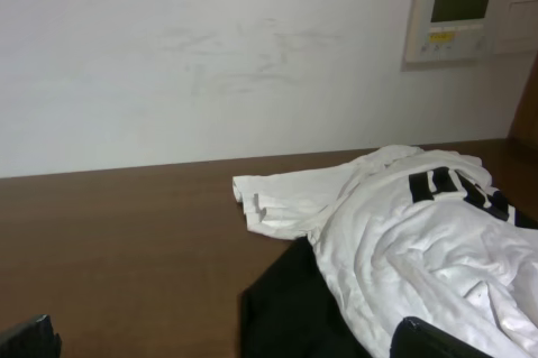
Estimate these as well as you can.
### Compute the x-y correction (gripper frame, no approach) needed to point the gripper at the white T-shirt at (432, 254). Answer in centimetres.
right: 18.9 cm / down: 11.0 cm

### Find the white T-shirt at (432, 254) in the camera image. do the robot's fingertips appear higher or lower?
lower

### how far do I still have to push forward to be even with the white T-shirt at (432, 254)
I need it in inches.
8.3 in

